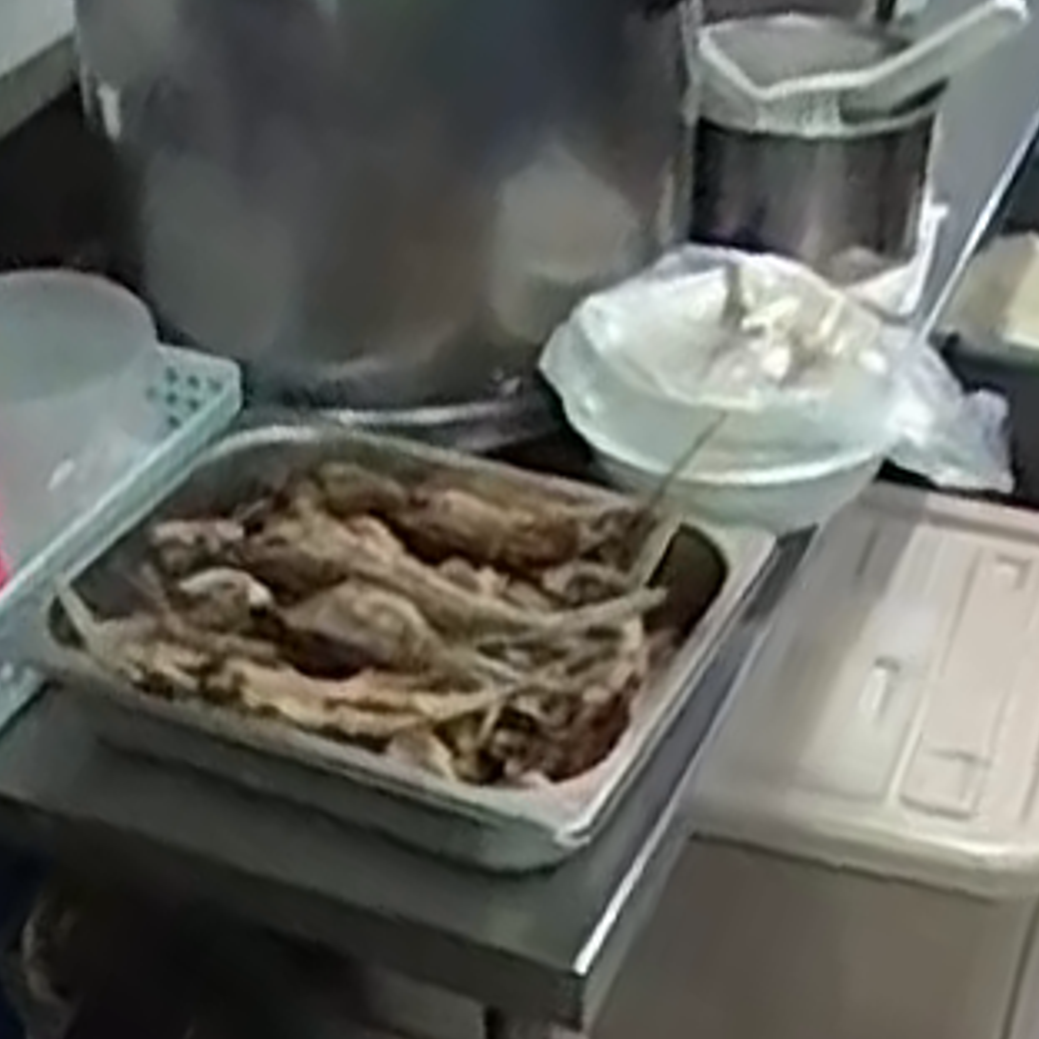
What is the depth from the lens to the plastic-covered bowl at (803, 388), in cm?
122.3
